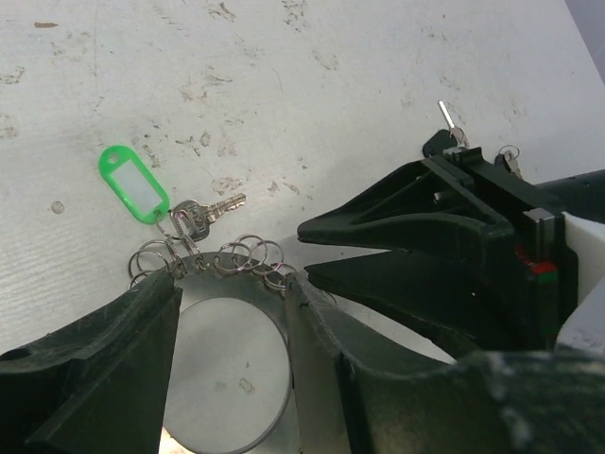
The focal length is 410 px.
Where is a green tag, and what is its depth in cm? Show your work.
Location: (126, 174)
Endpoints: (106, 149), (161, 218)
Span in pixels = √((161 - 106)² + (218 - 149)²) = 88 px
Real span ≈ 4.8 cm
Distance from the camera = focal length · real span / span in pixels = 410 · 4.8 / 88 = 22.4 cm
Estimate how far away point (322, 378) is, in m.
0.074
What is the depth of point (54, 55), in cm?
23.3
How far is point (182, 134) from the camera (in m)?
0.258
